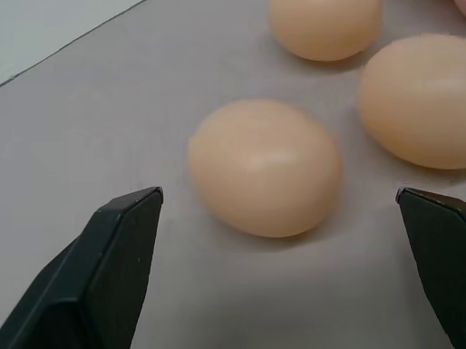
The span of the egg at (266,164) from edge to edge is 4 centimeters.
